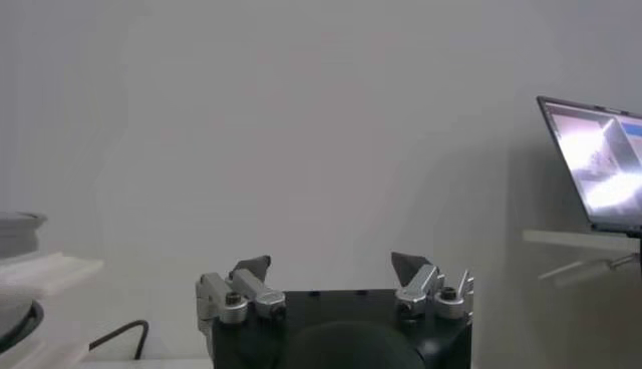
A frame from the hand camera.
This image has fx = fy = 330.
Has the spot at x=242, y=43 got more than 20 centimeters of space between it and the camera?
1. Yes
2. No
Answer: 1
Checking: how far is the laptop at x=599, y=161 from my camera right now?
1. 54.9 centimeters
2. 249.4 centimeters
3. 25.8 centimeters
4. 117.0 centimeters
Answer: 1
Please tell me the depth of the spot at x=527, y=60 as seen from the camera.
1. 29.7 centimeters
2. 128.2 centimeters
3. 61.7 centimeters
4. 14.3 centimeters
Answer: 3
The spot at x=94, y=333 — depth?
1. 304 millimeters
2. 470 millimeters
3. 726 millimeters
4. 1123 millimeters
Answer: 2
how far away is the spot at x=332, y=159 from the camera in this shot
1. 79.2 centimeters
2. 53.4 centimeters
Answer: 2
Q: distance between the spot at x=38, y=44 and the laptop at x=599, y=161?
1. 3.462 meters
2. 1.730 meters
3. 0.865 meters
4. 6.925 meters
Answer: 3
